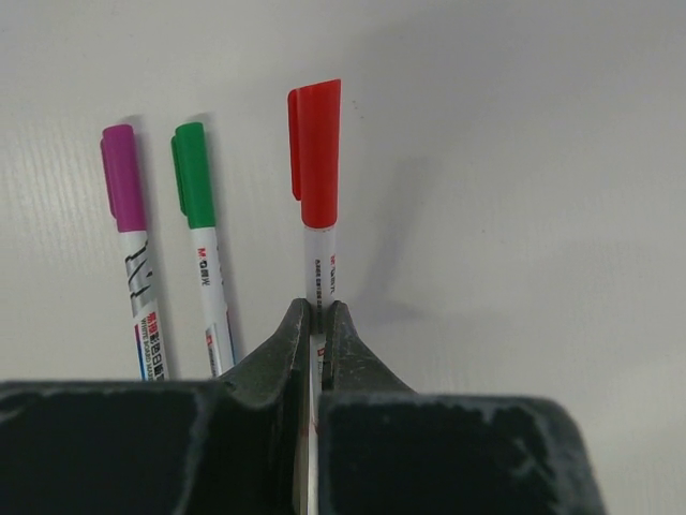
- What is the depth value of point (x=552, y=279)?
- Depth: 7.5 inches.
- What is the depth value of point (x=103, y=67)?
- Depth: 6.7 inches.
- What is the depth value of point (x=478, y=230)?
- Depth: 7.3 inches.
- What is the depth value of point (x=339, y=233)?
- Depth: 7.1 inches.
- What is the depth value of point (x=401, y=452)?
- Depth: 1.2 inches.
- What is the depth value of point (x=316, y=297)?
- Depth: 5.4 inches.
